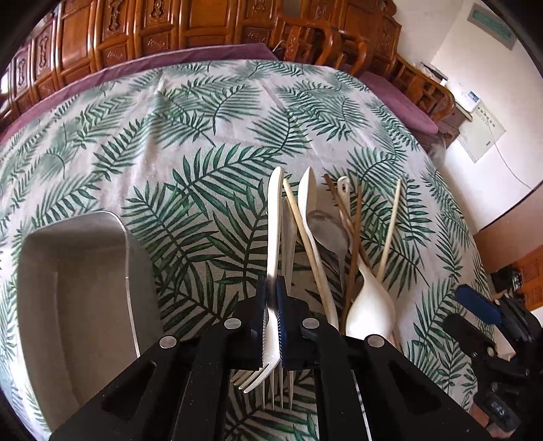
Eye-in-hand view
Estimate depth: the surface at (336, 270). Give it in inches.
Estimated at 6.9in.
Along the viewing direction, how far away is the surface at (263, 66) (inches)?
Roughly 13.4in.
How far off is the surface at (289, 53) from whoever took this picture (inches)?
It's about 23.7in away.
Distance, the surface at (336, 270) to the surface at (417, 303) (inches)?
It comes to 4.4in.
